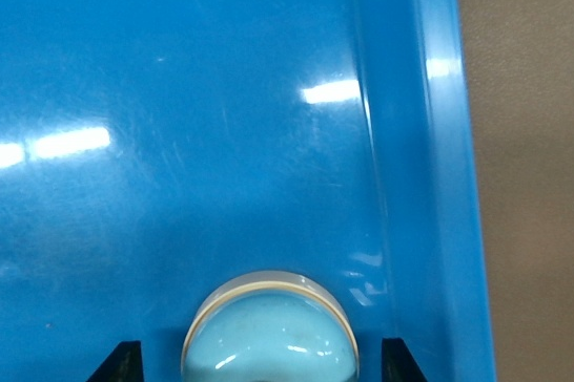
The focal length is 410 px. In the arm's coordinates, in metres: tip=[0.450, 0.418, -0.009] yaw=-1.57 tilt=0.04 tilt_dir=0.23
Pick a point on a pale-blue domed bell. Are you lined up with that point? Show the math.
Pale-blue domed bell: pixel (271, 366)
Going straight down, the gripper lands at: (261, 346)
Gap right in the picture ≈ 0.006 m
Gap up in the picture ≈ 0.012 m, after correcting for the viewing angle (in raw pixels, the point is below the landing spot)
Picture right, in the arm's axes = (cos(yaw), sin(yaw)) = (cos(-1.57), sin(-1.57)) = (0.001, -1.000)
Picture up, in the arm's axes = (-sin(yaw), cos(yaw)) = (1.000, 0.001)
Move = gap right × picture right + gap up × picture up = 0.006 × (0.001, -1.000) + 0.012 × (1.000, 0.001) = (0.012, -0.006) m
Goal = tip + move = (0.450, 0.418) + (0.012, -0.006) = (0.462, 0.412) m
Distance to move = √(0.012² + (-0.006)²) = 0.013 m
Lined up (within 0.02 m)? 0.013 < 0.02, so yes
